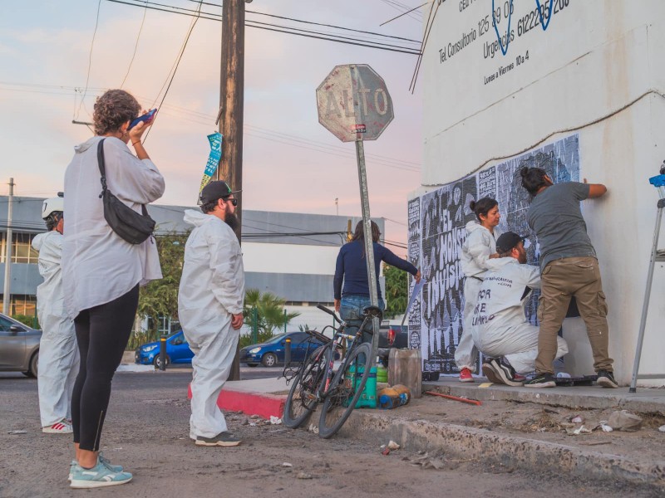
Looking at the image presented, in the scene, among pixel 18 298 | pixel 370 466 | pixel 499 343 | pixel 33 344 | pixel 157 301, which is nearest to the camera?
pixel 370 466

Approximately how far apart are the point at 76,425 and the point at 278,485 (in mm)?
1090

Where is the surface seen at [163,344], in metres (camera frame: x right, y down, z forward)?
(-4.57, 2.57, 21.03)

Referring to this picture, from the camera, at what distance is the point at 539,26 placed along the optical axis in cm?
739

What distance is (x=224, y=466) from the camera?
452 centimetres

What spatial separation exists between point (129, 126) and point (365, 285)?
379 centimetres

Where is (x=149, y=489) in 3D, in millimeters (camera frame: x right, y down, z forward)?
(-915, 1201, 3883)

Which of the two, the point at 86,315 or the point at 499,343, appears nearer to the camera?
the point at 86,315

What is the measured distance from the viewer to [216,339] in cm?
553

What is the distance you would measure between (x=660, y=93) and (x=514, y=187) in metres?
2.04

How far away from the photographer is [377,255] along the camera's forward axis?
24.7 feet

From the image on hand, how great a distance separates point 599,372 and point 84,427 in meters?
3.75

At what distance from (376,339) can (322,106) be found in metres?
1.98

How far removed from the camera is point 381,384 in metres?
6.76

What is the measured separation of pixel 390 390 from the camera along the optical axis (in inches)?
248

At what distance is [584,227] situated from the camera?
614 centimetres

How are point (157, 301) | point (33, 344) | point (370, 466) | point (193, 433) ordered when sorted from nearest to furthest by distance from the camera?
1. point (370, 466)
2. point (193, 433)
3. point (33, 344)
4. point (157, 301)

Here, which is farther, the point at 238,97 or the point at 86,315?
the point at 238,97

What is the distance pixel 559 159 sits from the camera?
275 inches

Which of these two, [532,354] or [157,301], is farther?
[157,301]

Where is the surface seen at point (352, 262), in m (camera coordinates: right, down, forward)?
(0.20, 0.14, 7.75)

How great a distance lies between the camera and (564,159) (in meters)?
6.90

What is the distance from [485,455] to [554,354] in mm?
1854
